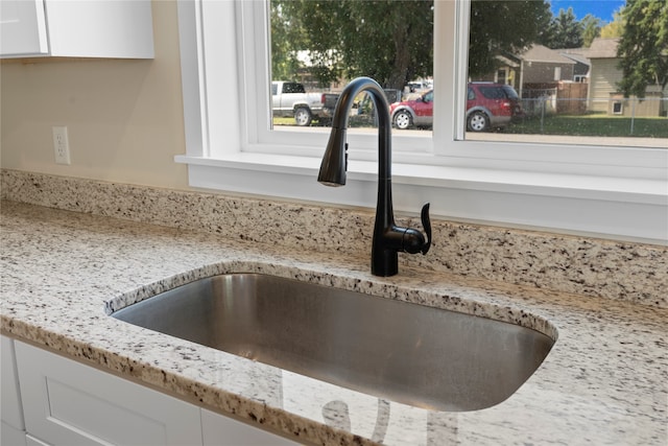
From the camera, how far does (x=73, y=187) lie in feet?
5.92

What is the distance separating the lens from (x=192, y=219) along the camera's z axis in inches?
61.7

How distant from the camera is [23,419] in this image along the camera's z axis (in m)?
1.09

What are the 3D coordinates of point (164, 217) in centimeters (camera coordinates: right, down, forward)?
(-43, -1, 162)

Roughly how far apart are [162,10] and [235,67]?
0.69 ft

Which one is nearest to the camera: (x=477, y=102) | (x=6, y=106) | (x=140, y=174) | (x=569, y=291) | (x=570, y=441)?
(x=570, y=441)

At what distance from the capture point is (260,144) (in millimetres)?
1609

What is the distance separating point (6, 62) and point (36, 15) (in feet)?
2.19

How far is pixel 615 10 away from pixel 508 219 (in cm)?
42

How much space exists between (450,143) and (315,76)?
390mm

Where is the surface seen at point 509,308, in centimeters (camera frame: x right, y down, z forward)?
(28, 14, 103)

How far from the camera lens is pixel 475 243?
1171 mm

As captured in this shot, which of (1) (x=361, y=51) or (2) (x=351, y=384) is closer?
(2) (x=351, y=384)

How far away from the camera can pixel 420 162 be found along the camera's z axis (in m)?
1.38

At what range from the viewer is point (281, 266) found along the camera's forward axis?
4.18ft

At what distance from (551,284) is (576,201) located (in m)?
0.15

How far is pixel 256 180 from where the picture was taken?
1457 mm

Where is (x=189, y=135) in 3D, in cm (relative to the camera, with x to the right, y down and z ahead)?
(-34, -21, 154)

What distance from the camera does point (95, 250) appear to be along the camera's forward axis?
4.60 ft

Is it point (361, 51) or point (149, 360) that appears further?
point (361, 51)

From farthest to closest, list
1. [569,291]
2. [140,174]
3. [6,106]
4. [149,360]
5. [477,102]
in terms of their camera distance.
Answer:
1. [6,106]
2. [140,174]
3. [477,102]
4. [569,291]
5. [149,360]

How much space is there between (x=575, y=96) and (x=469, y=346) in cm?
52

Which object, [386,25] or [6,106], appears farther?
[6,106]
